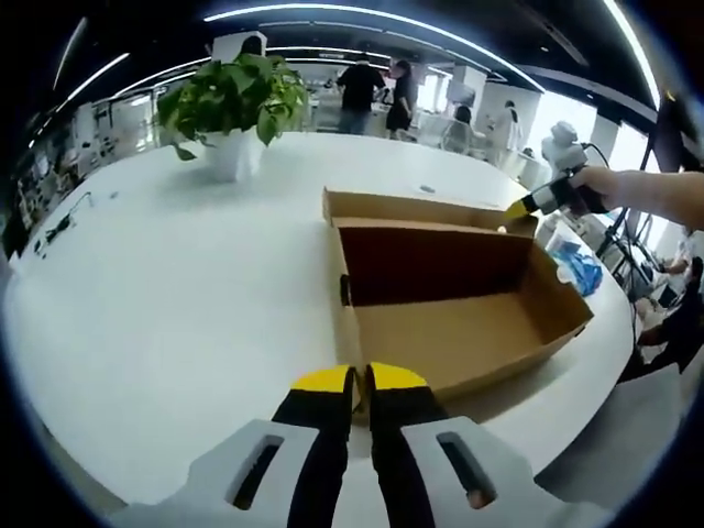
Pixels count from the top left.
Depth of point (240, 106) from the viewer?
A: 316 mm B: 204 mm
A
Of point (527, 193) and the shoe box at (451, 288), which has the smaller depth?
A: the shoe box at (451, 288) B: point (527, 193)
A
If I drew a straight line from the white table at (165, 286) to the shoe box at (451, 288), how long would it be?
A: 383 mm B: 817 mm
A
What's the camera depth reading for the white table at (165, 286)?
A: 224 mm B: 155 mm
A
What distance separates point (377, 234) from the camera?
A: 379 mm B: 224 mm
B
What's the camera depth reading for point (371, 147)?
A: 1641 mm B: 805 mm
B
What is the Euclidean distance between point (240, 106) and point (527, 193)?
A: 580 mm B: 2199 mm C: 1129 mm D: 298 mm
C
Give the depth of point (197, 97) relative to the camera.
A: 369 mm B: 725 mm C: 263 mm D: 517 mm
C
